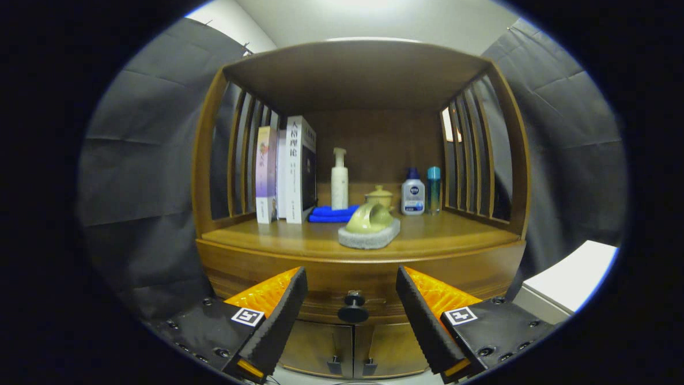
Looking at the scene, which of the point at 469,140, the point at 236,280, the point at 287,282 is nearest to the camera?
the point at 287,282

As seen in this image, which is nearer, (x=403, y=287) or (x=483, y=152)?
(x=403, y=287)

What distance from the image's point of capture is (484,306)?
0.182ft

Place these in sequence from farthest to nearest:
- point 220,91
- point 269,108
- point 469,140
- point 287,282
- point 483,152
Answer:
point 269,108 > point 469,140 > point 483,152 > point 220,91 > point 287,282

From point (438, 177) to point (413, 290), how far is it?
1.378 ft

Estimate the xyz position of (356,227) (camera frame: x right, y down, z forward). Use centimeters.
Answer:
(1.9, 5.4, 24.5)

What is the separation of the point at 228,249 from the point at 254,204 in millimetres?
212

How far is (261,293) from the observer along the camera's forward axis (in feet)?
0.321

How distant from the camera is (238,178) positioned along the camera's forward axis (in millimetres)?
392

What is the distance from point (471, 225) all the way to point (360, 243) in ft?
0.791

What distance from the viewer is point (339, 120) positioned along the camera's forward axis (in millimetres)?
566

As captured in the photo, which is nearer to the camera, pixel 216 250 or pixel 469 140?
pixel 216 250

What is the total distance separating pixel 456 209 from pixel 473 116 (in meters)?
0.283

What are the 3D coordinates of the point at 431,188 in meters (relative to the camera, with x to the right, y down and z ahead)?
(0.233, -0.014, 0.456)

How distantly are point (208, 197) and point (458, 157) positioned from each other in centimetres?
57.7

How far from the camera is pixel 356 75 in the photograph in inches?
13.55

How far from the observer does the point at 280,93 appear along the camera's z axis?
415mm

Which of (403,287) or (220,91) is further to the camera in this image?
(220,91)

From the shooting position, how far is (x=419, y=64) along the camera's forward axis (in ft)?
0.891

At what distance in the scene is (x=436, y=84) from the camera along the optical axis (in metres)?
0.343

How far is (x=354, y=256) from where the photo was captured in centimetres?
21.9

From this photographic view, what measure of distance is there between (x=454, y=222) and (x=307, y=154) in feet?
1.248

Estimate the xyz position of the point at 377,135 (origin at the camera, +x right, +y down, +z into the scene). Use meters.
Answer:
(0.109, -0.205, 0.555)
